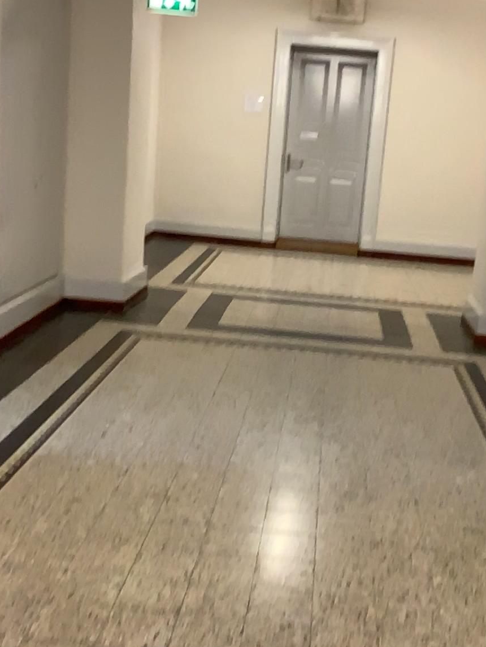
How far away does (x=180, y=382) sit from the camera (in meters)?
5.02

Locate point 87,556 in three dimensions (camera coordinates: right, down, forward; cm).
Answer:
(-52, 78, 308)

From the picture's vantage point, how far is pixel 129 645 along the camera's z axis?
260 centimetres

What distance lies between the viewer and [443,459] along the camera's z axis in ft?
13.7

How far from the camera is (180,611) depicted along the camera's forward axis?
2788 mm

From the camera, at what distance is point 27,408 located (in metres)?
4.47

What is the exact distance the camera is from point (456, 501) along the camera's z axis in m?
3.72

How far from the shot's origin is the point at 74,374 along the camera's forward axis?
5.01 metres

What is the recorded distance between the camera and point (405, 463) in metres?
4.08

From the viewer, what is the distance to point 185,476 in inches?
150
